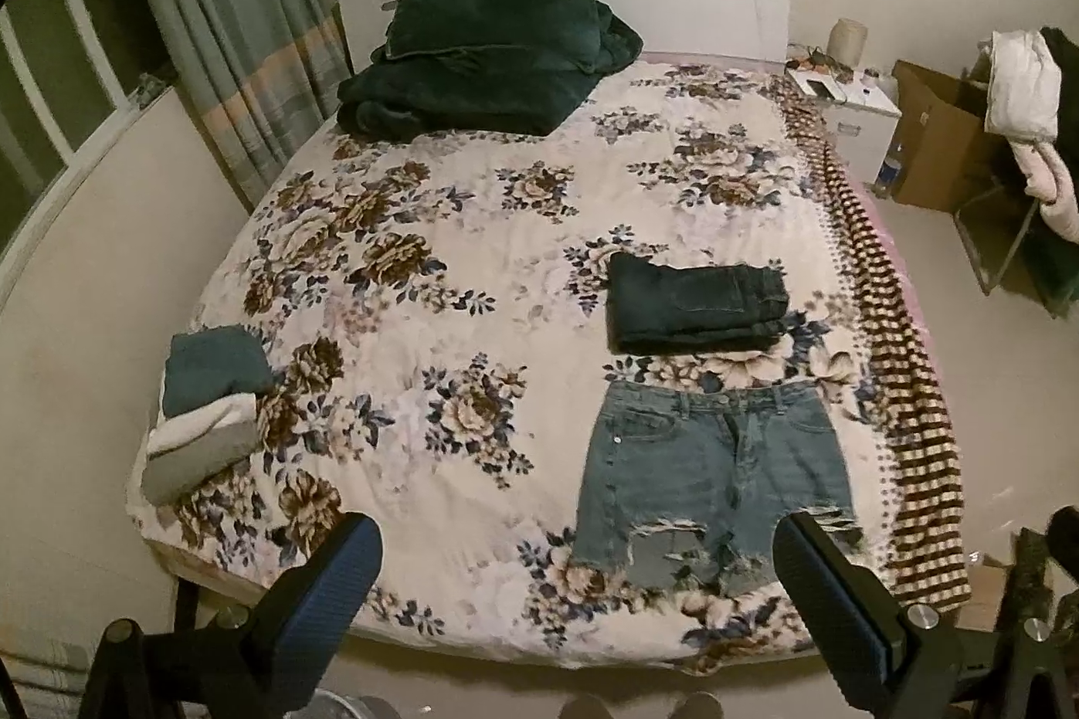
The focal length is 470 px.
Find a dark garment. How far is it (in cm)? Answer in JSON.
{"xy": [660, 310], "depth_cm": 76.9}
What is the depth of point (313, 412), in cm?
75.2
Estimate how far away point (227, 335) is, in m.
0.785
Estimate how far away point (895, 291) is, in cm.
78.1
